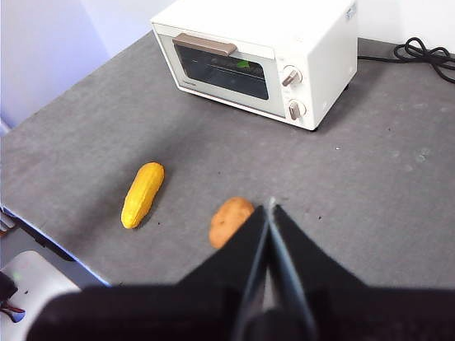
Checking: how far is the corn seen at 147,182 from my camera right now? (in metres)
around 0.669 m
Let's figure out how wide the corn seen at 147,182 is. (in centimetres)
around 4.4 cm
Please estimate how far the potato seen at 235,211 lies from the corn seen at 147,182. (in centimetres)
around 19.4 cm
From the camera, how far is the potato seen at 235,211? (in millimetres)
around 578 mm
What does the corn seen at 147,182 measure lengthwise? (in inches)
around 5.0 in
